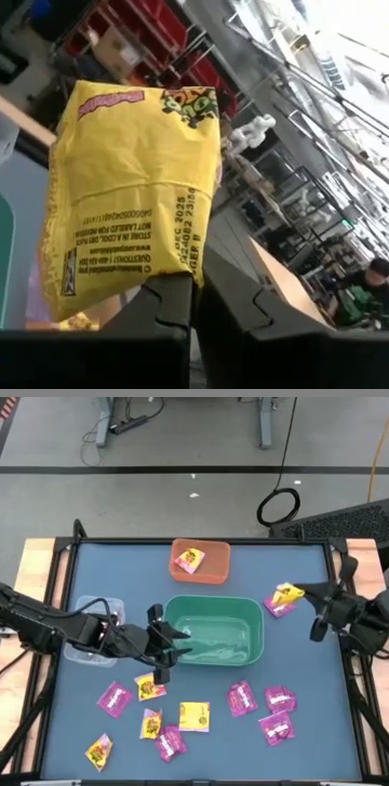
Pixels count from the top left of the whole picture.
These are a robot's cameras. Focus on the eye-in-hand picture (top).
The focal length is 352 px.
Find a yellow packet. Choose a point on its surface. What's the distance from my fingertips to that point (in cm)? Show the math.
Where the fingertips would meet: pixel (191, 256), depth ≈ 10.9 cm
Yellow packet: pixel (129, 194), depth ≈ 9.3 cm
Ahead = object depth - fingertip depth = 9.3 - 10.9 = -1.6 cm
Right of the fingertips ≈ -1.8 cm
Down from the fingertips ≈ -1.9 cm
Distance = sqrt(ahead^2 + right^2 + down^2) = sqrt((-1.6)^2 + (-1.8)^2 + (-1.9)^2) = 3.1 cm
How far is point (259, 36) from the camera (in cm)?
462.6
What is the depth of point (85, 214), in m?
0.097
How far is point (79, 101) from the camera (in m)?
0.110
